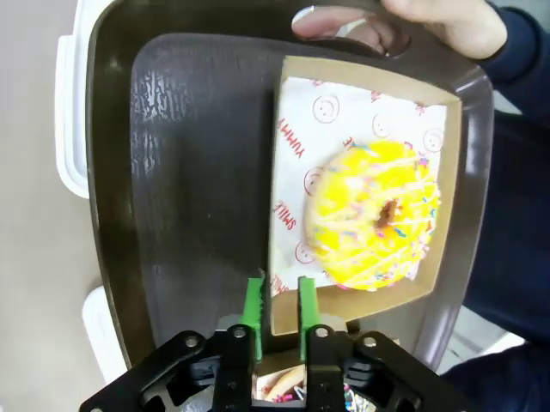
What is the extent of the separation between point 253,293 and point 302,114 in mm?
98

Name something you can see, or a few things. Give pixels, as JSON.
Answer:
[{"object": "brown cardboard box", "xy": [365, 313]}, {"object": "dark serving tray", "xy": [173, 172]}, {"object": "yellow donut", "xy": [374, 215]}]

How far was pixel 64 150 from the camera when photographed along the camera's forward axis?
271 mm

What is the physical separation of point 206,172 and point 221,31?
0.079 m

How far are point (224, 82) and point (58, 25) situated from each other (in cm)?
28.3

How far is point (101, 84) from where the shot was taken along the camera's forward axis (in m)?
0.117

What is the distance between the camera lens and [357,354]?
0.098 meters

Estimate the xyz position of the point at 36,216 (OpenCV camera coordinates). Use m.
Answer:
(-0.286, 0.004, 0.294)

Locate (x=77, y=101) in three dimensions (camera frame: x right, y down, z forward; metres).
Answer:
(-0.216, -0.122, 0.276)

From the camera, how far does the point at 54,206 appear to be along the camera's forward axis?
0.990ft

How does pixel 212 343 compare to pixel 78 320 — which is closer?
pixel 212 343

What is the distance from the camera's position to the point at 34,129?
10.68 inches

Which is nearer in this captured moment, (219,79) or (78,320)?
(219,79)

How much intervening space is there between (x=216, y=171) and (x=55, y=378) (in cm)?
44.8

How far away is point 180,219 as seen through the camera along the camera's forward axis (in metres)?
0.162

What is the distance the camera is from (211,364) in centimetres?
9.6

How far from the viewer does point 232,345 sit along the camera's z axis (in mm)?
101

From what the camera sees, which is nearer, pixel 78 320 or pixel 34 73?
pixel 34 73
